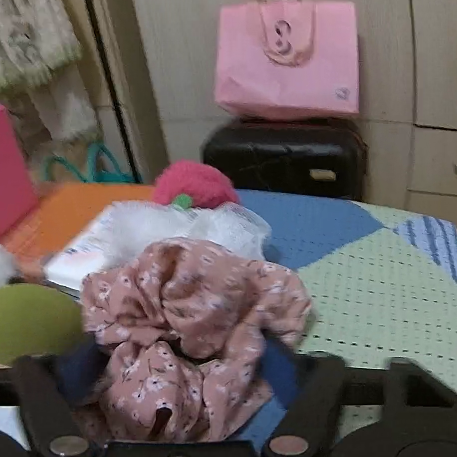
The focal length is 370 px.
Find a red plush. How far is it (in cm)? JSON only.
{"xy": [194, 186], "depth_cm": 21.8}
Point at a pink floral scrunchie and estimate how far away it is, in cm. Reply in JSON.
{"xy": [194, 298], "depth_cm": 13.0}
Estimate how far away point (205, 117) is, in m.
0.969
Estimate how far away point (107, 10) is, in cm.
97.5
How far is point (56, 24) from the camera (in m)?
0.912
